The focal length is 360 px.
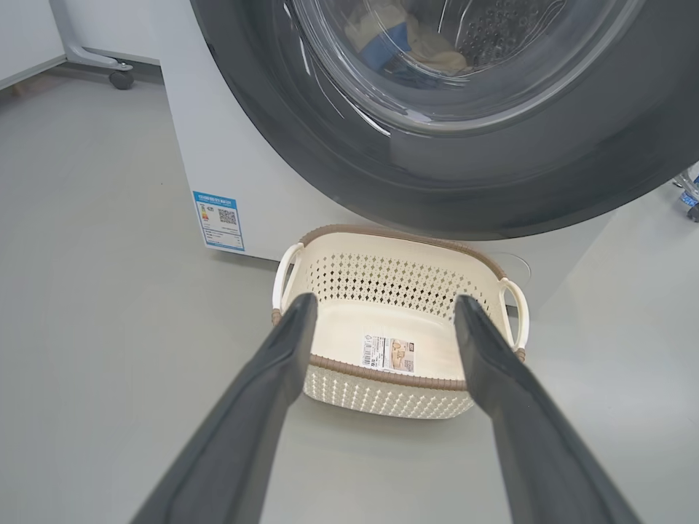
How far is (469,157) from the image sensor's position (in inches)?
15.63

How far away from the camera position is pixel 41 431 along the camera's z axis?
43.9cm

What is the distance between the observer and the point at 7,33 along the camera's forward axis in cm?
98.3

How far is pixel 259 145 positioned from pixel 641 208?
1.11 m

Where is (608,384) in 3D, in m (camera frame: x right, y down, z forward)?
(0.434, 0.206, 0.538)

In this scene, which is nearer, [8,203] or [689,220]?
[8,203]

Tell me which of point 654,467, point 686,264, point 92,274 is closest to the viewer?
point 654,467

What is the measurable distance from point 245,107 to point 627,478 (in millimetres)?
693

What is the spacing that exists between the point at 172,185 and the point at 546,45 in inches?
30.07

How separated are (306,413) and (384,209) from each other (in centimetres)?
29.1

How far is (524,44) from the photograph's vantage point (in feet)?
1.24

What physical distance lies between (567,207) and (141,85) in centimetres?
133.5

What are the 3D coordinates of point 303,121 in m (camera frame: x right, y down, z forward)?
(-0.052, -0.161, 0.421)

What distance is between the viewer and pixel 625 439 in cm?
47.1

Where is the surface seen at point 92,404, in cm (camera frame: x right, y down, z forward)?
(-32.9, 18.3, 46.8)

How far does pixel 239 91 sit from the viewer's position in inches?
16.21

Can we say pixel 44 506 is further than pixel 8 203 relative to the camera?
No

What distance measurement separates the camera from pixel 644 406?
51.3 centimetres

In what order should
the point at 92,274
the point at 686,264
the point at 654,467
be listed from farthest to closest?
1. the point at 686,264
2. the point at 92,274
3. the point at 654,467

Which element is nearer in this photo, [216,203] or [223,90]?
[223,90]

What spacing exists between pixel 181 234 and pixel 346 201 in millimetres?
402

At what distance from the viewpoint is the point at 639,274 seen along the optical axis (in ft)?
2.49

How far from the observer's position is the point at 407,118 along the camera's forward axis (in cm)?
43.3
